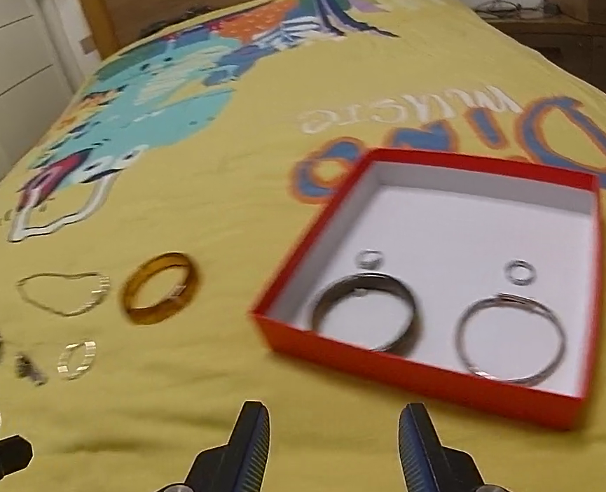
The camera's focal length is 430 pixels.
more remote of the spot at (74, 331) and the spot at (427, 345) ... the spot at (74, 331)
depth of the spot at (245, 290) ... 13in
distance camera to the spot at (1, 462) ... 6in
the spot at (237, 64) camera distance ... 40in
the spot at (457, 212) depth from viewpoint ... 13in
